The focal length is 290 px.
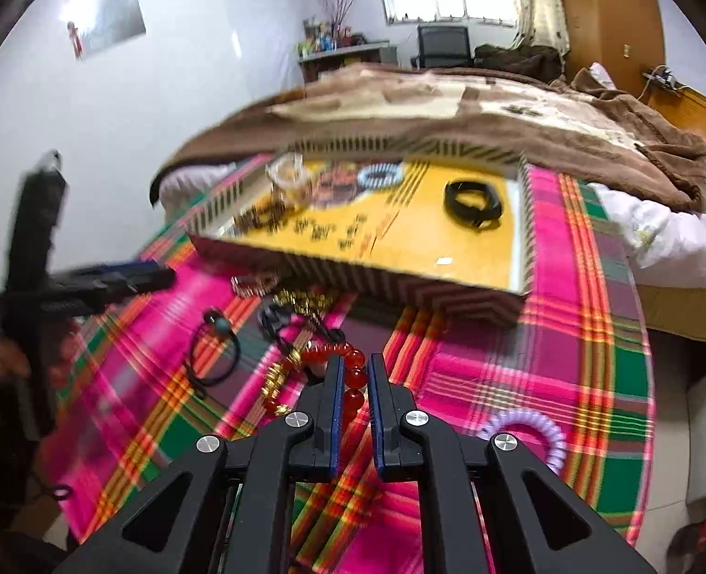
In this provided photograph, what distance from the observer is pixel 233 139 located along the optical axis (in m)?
0.644

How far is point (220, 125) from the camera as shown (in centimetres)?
68.1

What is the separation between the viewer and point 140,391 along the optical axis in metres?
0.181

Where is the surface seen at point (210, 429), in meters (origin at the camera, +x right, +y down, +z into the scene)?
(-0.093, 0.093, 0.155)

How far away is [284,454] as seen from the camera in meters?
0.064

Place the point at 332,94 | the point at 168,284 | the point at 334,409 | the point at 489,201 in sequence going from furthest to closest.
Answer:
the point at 332,94 > the point at 489,201 > the point at 168,284 > the point at 334,409

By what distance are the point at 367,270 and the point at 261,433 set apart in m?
0.130

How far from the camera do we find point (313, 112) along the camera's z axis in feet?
2.321

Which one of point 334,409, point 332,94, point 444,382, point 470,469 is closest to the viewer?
point 470,469

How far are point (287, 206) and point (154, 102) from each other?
1411 millimetres

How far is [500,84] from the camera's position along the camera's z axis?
1036mm

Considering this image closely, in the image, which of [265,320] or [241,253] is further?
[241,253]

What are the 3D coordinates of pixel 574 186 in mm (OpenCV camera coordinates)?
(279, -127, 267)

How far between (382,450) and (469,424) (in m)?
0.089

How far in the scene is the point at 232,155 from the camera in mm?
576

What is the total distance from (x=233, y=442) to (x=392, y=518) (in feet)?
0.315

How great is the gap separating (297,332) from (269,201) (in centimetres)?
20.4

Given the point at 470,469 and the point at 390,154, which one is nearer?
the point at 470,469

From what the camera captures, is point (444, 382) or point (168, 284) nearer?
point (444, 382)

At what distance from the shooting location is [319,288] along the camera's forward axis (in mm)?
223

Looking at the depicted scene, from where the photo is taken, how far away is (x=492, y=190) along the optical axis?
0.243 m

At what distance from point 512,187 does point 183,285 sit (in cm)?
37.4

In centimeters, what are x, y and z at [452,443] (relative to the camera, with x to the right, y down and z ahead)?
(2.7, 4.2, 6.7)
